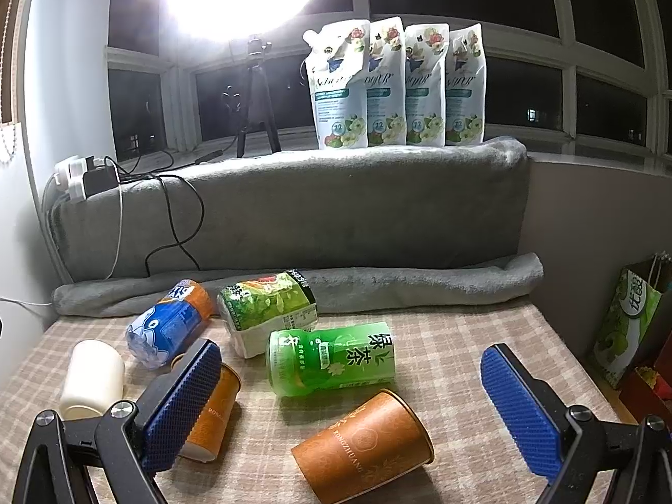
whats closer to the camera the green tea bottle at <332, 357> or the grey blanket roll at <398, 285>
the green tea bottle
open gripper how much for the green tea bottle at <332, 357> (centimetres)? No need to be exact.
6 centimetres
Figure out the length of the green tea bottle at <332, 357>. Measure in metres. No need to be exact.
0.11 metres
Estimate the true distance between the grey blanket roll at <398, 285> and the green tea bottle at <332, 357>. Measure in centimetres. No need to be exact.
16 centimetres
